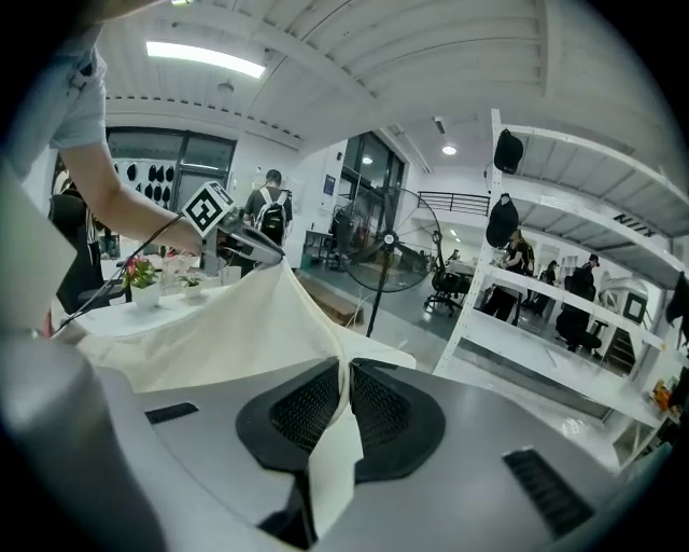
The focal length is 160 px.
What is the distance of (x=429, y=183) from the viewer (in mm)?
5803

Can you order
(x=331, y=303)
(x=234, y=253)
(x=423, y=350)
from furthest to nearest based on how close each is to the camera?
(x=331, y=303)
(x=423, y=350)
(x=234, y=253)

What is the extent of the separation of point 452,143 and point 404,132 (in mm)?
1638

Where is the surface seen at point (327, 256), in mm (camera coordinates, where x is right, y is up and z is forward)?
(-436, 576, 3963)

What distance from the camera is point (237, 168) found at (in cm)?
216.6

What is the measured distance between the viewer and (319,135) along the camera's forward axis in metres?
2.34

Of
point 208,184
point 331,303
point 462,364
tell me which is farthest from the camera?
point 331,303

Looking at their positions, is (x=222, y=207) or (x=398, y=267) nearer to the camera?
(x=222, y=207)

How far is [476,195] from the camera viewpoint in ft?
15.20

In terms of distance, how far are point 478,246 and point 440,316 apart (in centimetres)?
491.8

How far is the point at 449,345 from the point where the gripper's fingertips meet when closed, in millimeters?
982

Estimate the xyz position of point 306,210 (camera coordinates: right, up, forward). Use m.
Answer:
(-0.820, 1.437, 3.203)

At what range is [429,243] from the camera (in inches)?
45.54

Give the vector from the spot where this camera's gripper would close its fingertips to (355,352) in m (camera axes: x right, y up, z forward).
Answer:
(0.032, -0.120, 0.263)

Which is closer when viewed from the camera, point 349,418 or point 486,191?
point 349,418

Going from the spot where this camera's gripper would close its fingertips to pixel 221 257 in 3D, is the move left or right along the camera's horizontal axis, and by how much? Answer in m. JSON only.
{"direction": "left", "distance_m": 0.221}

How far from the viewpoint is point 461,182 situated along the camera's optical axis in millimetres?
4929

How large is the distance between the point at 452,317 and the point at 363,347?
81.95 inches

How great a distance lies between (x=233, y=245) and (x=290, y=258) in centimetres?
285.2

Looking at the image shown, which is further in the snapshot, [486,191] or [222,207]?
[486,191]

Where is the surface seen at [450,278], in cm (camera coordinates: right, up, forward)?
(147.7, 1.1, 205.8)

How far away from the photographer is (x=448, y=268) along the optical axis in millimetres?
2118

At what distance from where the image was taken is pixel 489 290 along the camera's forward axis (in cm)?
138.9

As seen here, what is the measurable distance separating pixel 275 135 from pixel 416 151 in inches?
199.59

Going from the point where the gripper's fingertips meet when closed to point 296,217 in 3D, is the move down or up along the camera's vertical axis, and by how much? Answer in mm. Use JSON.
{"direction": "up", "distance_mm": 1199}

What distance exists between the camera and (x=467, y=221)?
16.656ft

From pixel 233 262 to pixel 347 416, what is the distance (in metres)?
0.35
